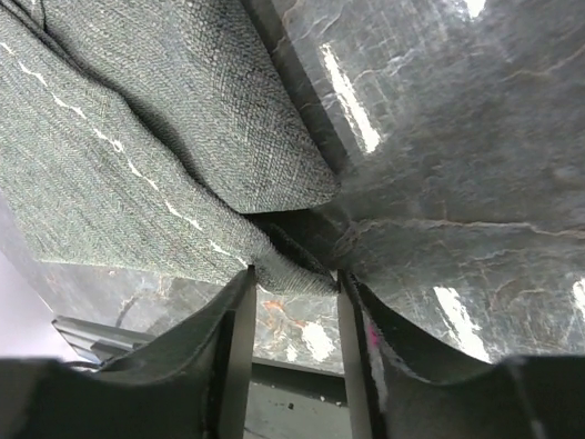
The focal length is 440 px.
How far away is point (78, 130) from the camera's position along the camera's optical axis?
0.18 meters

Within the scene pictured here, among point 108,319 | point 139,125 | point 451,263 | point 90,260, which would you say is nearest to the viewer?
point 451,263

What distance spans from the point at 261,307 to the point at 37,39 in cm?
14.3

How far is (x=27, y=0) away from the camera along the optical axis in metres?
0.16

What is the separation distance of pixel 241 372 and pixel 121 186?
0.349 ft

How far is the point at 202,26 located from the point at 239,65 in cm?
1.2

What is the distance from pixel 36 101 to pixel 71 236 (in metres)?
0.07

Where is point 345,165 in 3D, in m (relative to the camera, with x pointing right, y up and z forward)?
(0.015, 0.015, 0.121)

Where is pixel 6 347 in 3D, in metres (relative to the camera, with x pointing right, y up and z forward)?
(-0.439, -0.196, 0.668)

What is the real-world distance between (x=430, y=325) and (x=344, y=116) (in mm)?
73

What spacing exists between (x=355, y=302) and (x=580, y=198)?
0.179 feet

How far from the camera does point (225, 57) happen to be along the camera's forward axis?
0.11 m

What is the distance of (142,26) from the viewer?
131 mm

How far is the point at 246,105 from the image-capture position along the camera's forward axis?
0.11m

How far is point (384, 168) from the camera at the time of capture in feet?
0.37

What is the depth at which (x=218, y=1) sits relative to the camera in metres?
0.10

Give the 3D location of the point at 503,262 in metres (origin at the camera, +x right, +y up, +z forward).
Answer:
(0.053, -0.011, 0.107)

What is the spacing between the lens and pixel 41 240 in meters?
0.25

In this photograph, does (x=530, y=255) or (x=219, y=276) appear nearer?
(x=530, y=255)

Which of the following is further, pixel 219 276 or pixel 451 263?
pixel 219 276

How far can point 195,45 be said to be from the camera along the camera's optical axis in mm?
105

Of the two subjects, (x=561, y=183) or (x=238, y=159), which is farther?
(x=238, y=159)

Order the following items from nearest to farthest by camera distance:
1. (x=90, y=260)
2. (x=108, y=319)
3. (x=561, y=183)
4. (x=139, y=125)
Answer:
(x=561, y=183) → (x=139, y=125) → (x=90, y=260) → (x=108, y=319)
